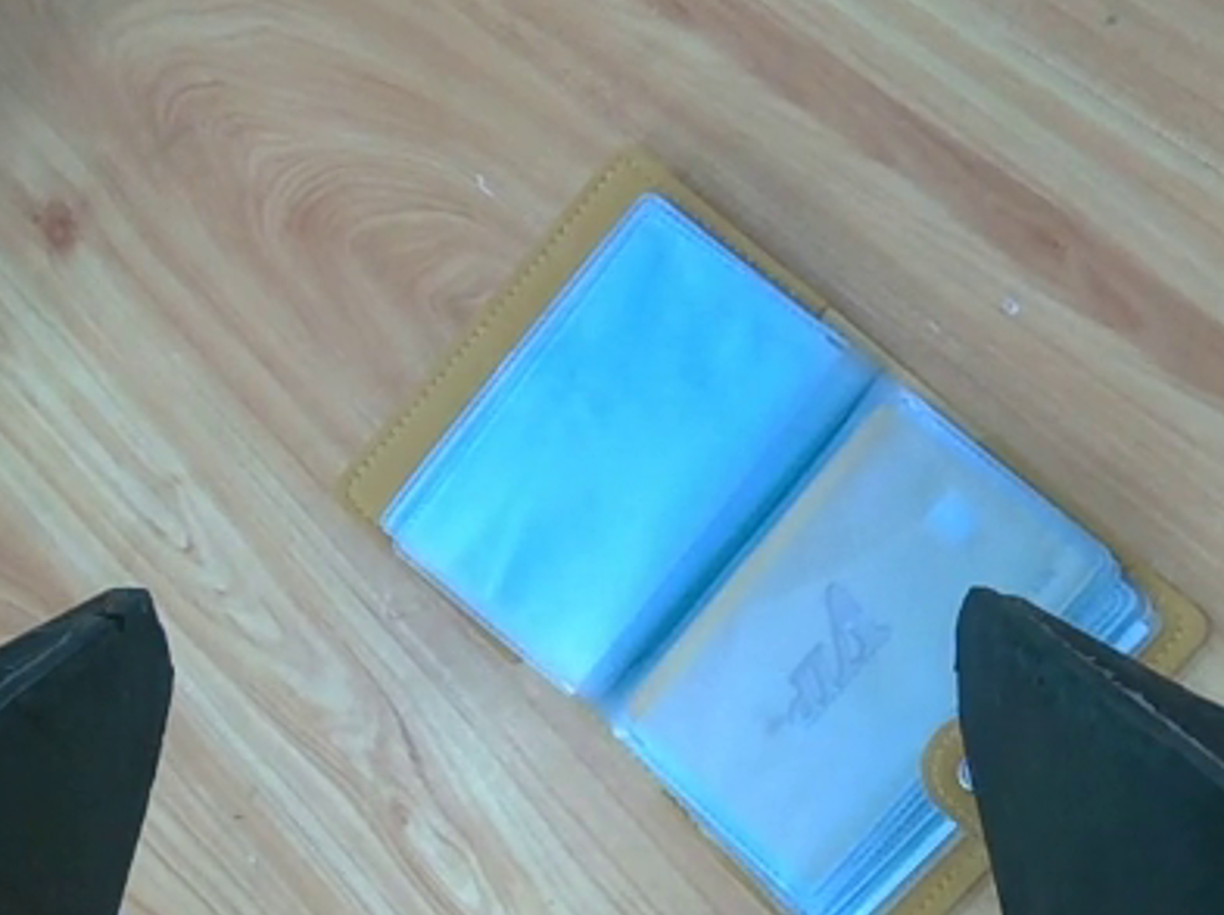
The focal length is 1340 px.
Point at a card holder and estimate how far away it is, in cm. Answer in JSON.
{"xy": [668, 480], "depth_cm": 28.3}
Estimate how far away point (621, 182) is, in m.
0.301
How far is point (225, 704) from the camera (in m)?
0.331
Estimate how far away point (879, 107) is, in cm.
29.6
